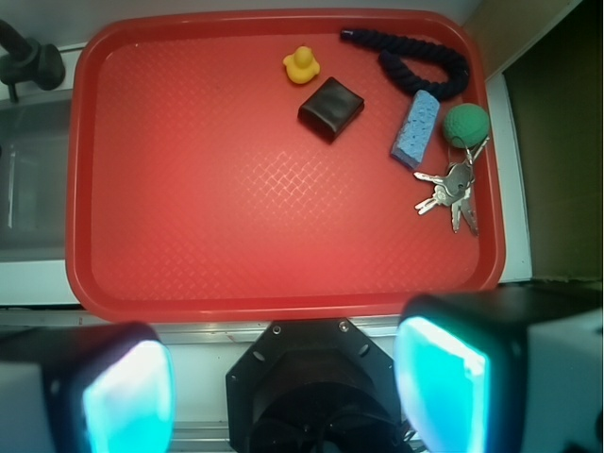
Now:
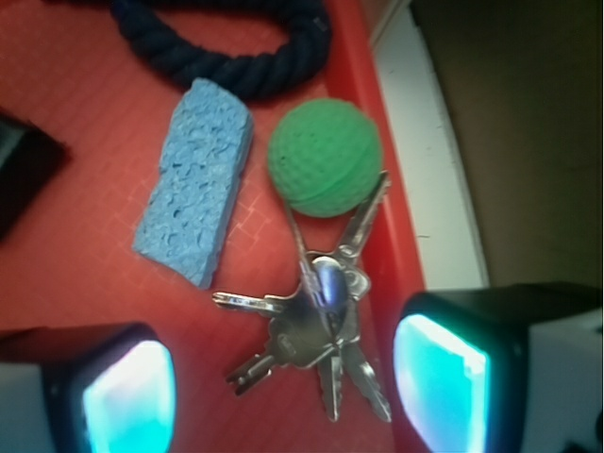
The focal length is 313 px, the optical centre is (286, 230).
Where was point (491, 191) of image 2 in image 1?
[529, 150]
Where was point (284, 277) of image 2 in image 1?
[440, 172]
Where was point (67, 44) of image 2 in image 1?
[358, 66]
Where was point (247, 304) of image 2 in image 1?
[427, 178]
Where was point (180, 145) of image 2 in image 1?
[416, 113]
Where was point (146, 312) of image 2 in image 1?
[387, 176]
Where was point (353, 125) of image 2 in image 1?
[481, 113]
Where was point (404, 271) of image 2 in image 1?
[491, 172]
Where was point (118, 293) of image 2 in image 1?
[377, 167]
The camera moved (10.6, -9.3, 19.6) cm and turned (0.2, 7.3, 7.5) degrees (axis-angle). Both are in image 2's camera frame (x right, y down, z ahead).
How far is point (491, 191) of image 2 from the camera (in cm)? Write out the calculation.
Same point in image 1: (529, 150)
Lens distortion: too large to triangulate
Depth ≈ 13.4 cm
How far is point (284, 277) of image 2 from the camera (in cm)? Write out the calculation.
Same point in image 1: (440, 172)
Lens distortion: small
With the camera's turn undone = (440, 172) rotated by (-0.2, -7.3, -7.5) degrees = (385, 160)
Disparity in y = 160 - 277 = -117 px
Pixels from centre = 160 - 230 = -70 px
Depth = (focal length * move down - pixels from centre * move ahead) / disparity = (313 * (-9.3) - (-70) * 19.6) / (-117) = (-2910.9 - (-1372)) / (-117) = -1538.9 / (-117) = 13.2 cm
